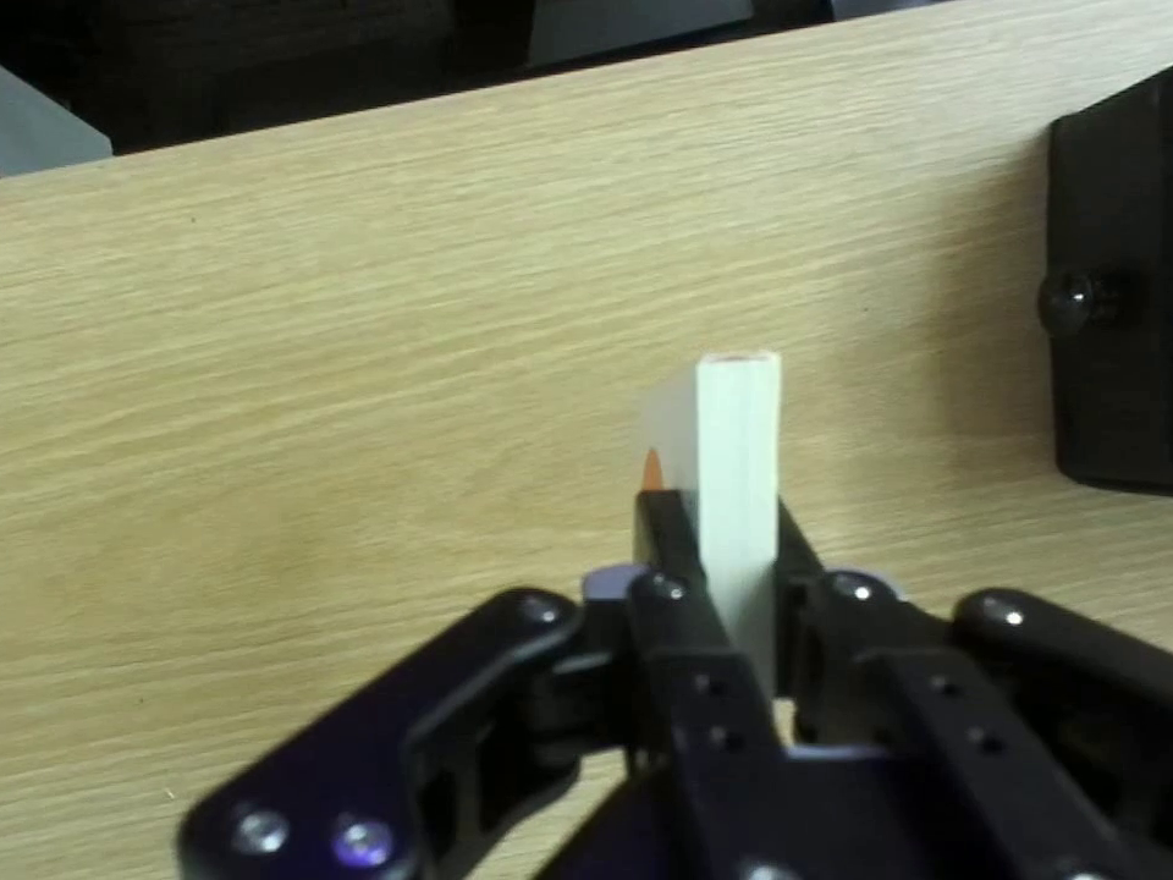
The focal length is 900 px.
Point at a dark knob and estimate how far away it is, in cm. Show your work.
Pixel: (1077, 301)
Edges: (1077, 273), (1077, 333)
Size in pixels = 333 - 273 = 60 px
Physical size ~ 1.9 cm
Depth = focal length * physical size / size in pixels = 900 * 1.9 / 60 = 28.5 cm
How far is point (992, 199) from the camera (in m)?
0.330
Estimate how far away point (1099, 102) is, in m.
0.305
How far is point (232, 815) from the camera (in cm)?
8.4
